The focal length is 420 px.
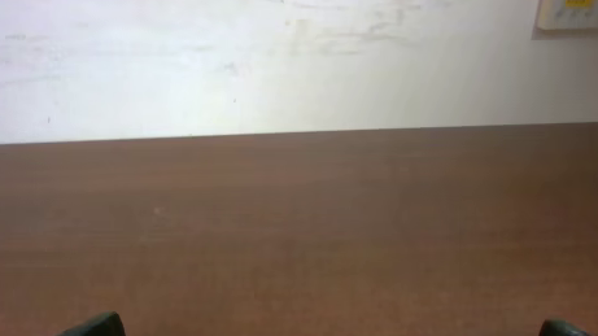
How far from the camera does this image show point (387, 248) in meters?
0.381

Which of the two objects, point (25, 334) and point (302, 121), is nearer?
point (25, 334)

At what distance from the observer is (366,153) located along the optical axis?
55.6 centimetres

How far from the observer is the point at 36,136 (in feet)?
2.094

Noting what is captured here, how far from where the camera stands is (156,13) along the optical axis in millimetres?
556

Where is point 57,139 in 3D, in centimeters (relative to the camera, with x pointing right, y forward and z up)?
(-34.7, 63.9, 4.0)

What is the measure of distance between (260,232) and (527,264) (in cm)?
24.7

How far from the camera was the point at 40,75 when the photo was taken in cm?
59.6

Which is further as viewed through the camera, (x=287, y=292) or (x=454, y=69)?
(x=454, y=69)

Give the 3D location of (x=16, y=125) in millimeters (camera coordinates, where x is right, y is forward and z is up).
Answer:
(-398, 630, 59)

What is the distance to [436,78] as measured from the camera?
590 mm

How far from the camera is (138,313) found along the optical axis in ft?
1.088

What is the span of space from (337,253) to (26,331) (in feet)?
0.816

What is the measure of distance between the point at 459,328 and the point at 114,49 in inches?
20.93

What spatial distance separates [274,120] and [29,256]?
0.341 metres

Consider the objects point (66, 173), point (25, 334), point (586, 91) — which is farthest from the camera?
point (586, 91)

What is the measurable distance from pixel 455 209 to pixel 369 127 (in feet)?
0.754

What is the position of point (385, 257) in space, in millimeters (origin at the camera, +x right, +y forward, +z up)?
(78, 370, -81)

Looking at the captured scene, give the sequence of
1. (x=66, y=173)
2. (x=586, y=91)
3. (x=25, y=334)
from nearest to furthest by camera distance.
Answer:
(x=25, y=334)
(x=66, y=173)
(x=586, y=91)

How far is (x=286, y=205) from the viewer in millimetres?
456

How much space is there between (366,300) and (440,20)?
1.312ft

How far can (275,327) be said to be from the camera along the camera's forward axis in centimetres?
30.8

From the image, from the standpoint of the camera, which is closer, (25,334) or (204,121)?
(25,334)
